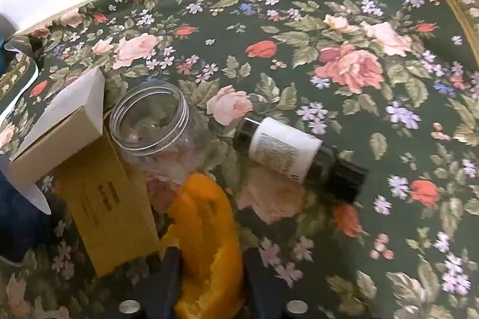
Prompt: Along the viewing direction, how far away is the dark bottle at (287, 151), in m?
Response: about 0.13 m

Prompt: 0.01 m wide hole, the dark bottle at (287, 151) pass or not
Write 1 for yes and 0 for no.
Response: 0

